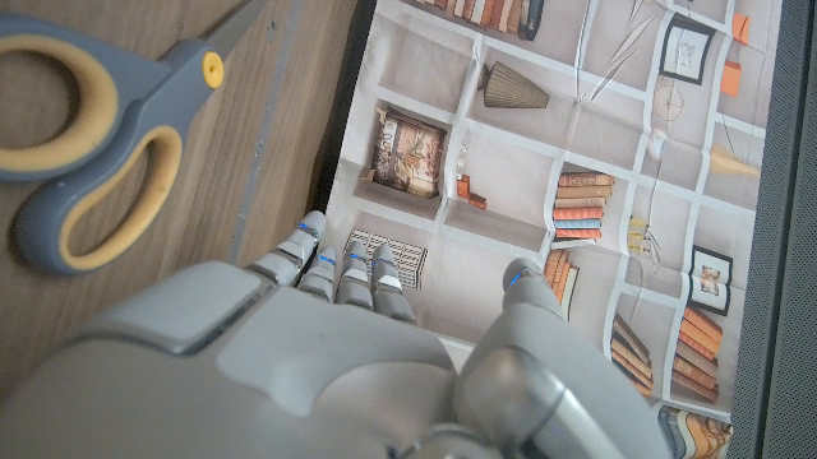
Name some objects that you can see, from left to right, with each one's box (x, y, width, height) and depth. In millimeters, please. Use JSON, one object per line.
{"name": "gray yellow scissors", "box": [0, 0, 267, 274], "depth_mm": 111}
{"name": "bookshelf print sheet", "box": [326, 0, 454, 421], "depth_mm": 541}

